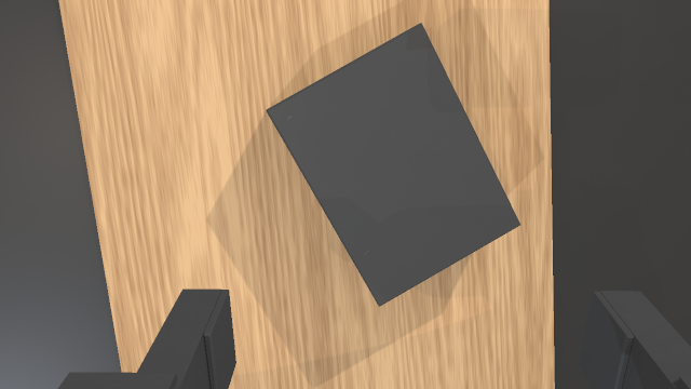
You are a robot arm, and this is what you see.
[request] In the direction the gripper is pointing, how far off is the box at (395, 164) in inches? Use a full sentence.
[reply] The forward distance from the fingertips along the approach axis to the box at (395, 164) is 4 in.
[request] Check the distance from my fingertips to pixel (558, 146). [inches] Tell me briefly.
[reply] Straight-line range from the fingertips to pixel (558, 146): 7 in.
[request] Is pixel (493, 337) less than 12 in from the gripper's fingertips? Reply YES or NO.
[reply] YES
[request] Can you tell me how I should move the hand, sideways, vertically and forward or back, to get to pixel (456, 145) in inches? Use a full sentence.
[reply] The hand-frame displacement from the fingertips to pixel (456, 145) is 1 in to the right, 0 in up and 5 in forward.
